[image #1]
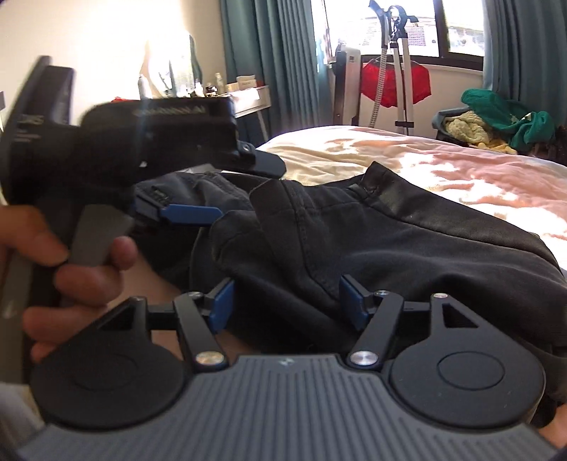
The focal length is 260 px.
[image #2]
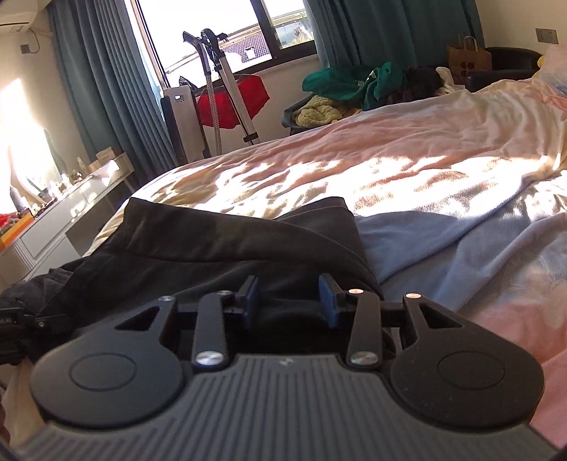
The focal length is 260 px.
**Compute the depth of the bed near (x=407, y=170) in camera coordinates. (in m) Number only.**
0.352

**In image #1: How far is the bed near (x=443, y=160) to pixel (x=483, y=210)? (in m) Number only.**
0.171

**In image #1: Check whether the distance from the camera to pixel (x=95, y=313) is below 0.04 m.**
No.

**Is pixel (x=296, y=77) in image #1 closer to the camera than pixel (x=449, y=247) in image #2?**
No.

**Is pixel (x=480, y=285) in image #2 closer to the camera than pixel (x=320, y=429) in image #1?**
No.

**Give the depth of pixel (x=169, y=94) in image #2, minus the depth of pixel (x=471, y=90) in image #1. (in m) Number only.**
-0.179

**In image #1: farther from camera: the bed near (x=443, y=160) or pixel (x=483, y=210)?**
bed near (x=443, y=160)

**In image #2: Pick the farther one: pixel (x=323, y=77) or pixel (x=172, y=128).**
pixel (x=323, y=77)

